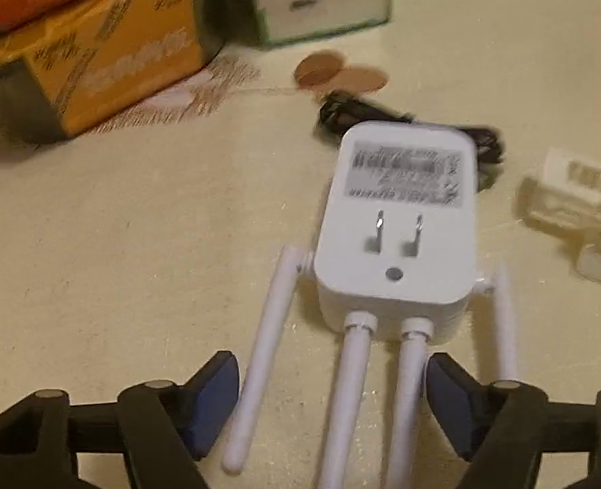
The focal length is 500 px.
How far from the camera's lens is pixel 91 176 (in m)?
0.266

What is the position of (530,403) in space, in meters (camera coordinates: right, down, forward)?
(0.046, 0.032, 0.090)

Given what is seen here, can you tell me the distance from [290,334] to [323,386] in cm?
2.6

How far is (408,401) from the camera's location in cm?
15.8

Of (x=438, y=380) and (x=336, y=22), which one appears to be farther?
(x=336, y=22)

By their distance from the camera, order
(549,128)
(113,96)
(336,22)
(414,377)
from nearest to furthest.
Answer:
(414,377)
(549,128)
(113,96)
(336,22)

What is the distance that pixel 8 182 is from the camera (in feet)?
0.903

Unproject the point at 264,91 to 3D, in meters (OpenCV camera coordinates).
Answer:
(-0.022, -0.092, 0.294)

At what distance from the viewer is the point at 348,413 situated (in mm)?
157

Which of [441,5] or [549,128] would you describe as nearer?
[549,128]

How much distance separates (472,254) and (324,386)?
71mm

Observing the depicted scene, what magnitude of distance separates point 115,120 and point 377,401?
233mm

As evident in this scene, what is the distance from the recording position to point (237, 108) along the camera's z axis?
0.935ft

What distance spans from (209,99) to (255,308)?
0.153 meters

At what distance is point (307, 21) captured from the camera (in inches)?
12.48

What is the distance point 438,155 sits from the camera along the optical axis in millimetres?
195

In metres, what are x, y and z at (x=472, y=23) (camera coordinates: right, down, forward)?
(0.124, -0.163, 0.328)

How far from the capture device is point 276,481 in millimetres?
157

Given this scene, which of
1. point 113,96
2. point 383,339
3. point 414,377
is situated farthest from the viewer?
point 113,96

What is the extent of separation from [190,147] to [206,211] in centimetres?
5.1

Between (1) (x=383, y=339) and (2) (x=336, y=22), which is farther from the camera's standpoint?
(2) (x=336, y=22)

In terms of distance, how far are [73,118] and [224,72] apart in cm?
10.2

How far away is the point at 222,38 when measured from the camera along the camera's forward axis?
0.324 m
